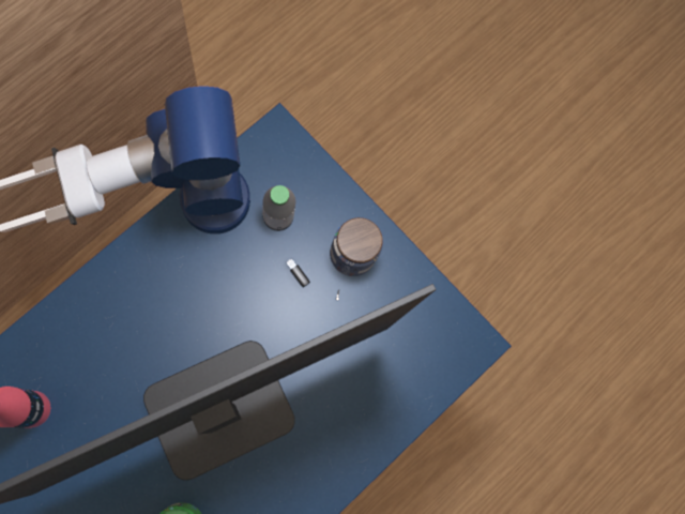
| sensor-to-bottle at (278,208) distance | 1.3m. |
| the jar at (355,246) depth (from camera) | 1.3m. |
| depth of the monitor at (219,446) | 1.3m. |
| farther from viewpoint the surface at (682,126) vs the surface at (198,438) | The surface at (682,126). |
| estimated 3D distance, the bottle at (278,208) to the monitor at (219,446) | 0.4m. |
